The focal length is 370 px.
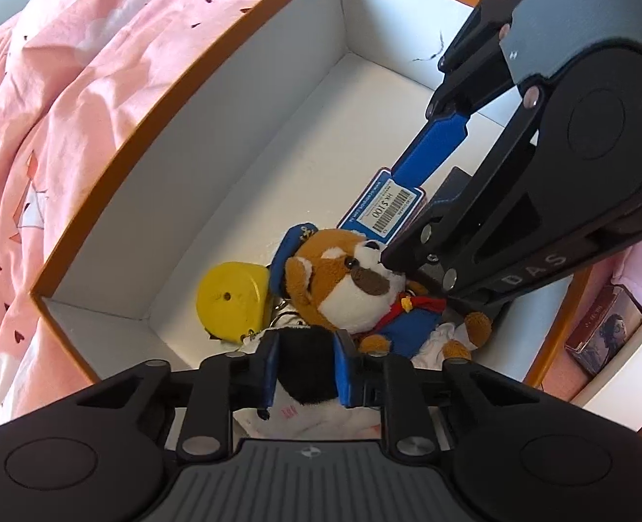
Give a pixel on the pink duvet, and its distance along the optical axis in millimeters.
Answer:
[63,96], 321 millimeters

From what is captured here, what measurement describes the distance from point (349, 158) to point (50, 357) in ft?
0.868

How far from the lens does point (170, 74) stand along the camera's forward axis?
0.269 meters

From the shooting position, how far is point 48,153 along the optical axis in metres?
0.281

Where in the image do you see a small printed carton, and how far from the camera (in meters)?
(602, 326), 0.187 meters

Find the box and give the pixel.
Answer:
(194, 71)

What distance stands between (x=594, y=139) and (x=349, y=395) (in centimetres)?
9.3

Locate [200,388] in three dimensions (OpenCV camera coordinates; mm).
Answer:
(-29, 31, 80)

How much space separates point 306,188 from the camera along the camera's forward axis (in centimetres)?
25.8

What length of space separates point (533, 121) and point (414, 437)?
82 millimetres

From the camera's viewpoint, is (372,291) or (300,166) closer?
(372,291)

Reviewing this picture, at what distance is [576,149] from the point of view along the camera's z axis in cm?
6.3

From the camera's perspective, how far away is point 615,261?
0.197 meters

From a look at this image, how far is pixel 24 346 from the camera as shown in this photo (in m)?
0.240

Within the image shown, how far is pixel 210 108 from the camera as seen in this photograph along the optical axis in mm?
197

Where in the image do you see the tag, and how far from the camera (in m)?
(379, 209), 0.244 m

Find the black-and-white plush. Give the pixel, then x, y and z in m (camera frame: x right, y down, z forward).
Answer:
[305, 371], at (-0.006, 0.044, 0.141)

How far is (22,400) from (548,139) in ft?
0.996

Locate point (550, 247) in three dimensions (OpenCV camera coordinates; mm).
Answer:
(49, -3, 67)

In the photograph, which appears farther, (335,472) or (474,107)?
(474,107)

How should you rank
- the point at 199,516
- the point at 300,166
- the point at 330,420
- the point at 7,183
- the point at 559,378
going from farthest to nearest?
the point at 7,183
the point at 300,166
the point at 559,378
the point at 330,420
the point at 199,516

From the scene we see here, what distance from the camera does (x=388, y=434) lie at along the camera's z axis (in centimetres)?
6.5
